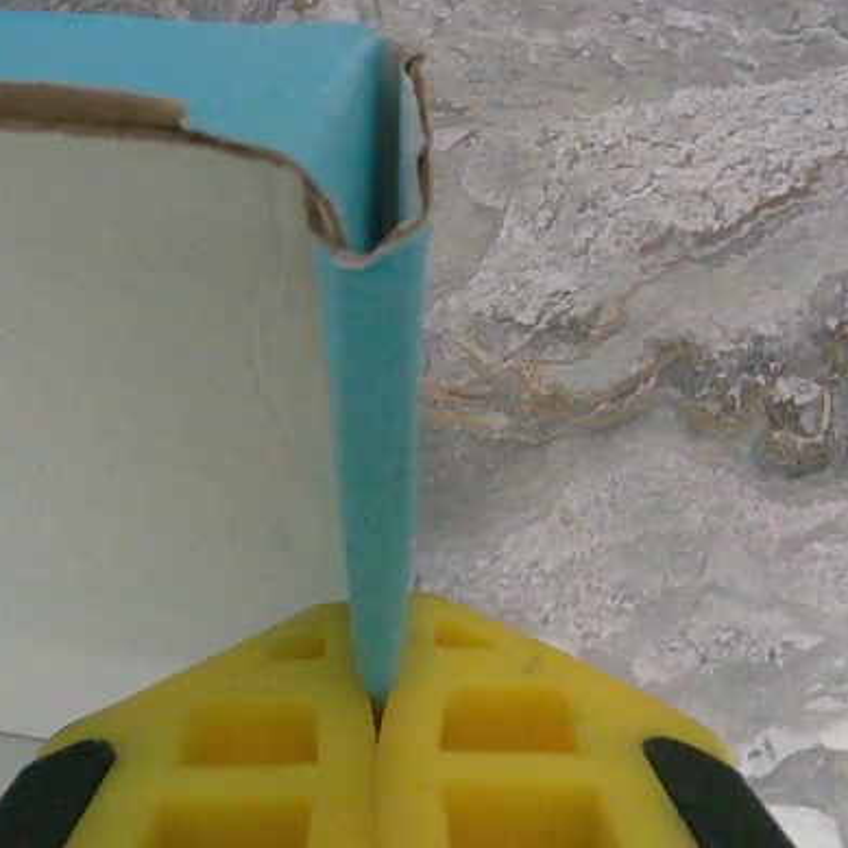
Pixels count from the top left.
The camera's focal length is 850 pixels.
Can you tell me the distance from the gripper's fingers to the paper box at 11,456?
~6.8 centimetres
